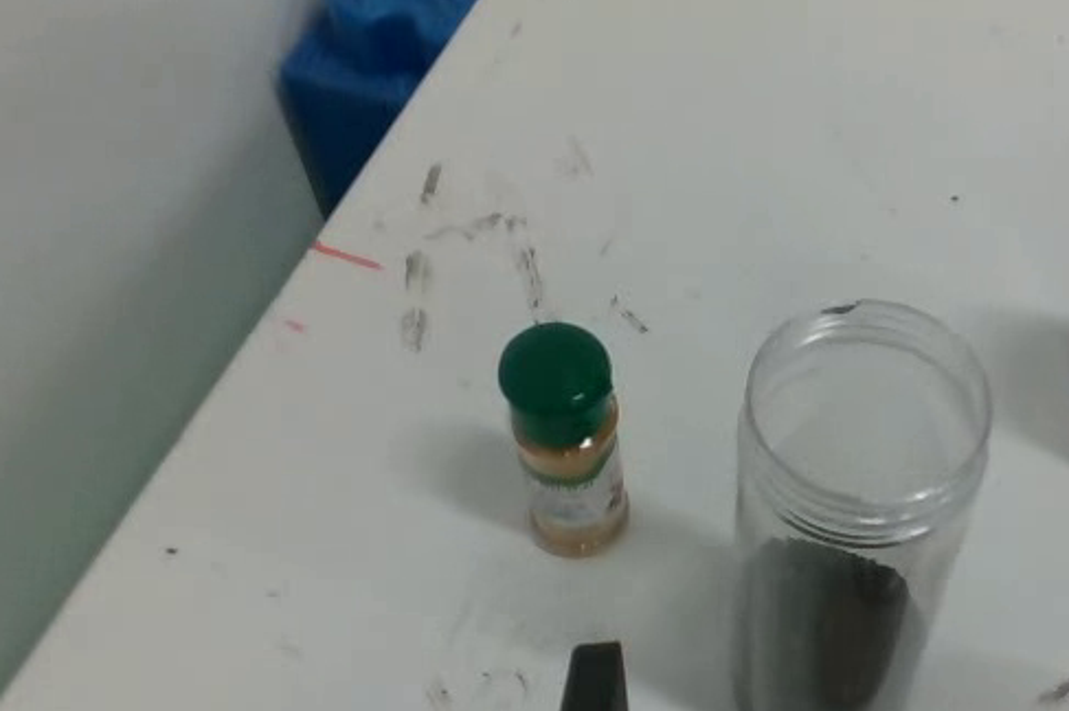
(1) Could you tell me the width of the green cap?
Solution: 35 mm, roughly.
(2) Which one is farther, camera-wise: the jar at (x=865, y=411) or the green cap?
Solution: The green cap is farther.
